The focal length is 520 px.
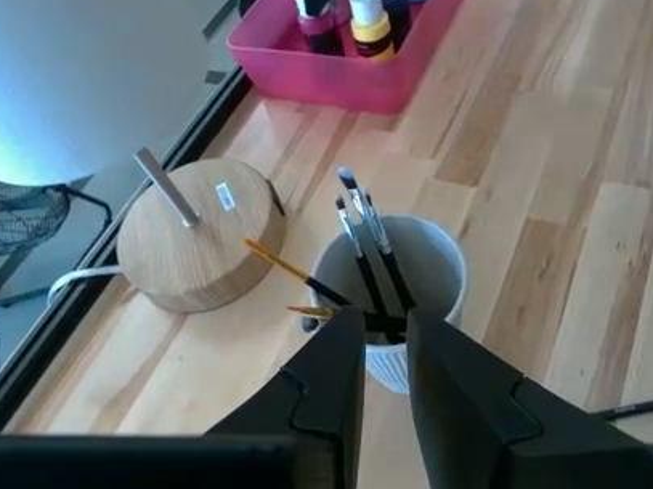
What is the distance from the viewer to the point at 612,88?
0.444 metres

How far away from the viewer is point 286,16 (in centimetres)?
58.2

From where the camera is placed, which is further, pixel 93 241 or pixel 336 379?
pixel 93 241

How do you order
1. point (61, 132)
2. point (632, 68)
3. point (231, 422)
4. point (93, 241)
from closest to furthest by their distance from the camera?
point (231, 422) → point (61, 132) → point (632, 68) → point (93, 241)

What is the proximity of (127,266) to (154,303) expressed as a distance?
0.038m

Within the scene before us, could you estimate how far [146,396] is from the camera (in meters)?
0.391

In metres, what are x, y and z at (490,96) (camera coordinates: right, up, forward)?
(0.151, 0.136, 0.477)

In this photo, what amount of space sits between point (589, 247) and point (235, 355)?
10.67 inches

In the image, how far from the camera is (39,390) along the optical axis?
41.9 cm

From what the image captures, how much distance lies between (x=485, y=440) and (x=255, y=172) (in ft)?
1.327

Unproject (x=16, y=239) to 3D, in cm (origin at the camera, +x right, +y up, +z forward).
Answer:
(-96.7, 1.5, 163.6)

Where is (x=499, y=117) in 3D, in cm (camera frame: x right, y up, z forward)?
(15.4, 11.3, 45.8)

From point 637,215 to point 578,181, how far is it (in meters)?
0.050

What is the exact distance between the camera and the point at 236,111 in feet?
1.836

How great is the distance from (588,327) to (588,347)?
14 millimetres

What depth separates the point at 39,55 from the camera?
0.232 meters

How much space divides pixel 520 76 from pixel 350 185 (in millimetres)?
292

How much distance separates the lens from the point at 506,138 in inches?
17.44

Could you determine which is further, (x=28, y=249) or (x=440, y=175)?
(x=28, y=249)

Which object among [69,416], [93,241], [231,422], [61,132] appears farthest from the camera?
[93,241]

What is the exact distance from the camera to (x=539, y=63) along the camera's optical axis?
0.485 m

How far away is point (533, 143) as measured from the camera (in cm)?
43.3

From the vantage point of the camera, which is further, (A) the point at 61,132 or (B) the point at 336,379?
(A) the point at 61,132
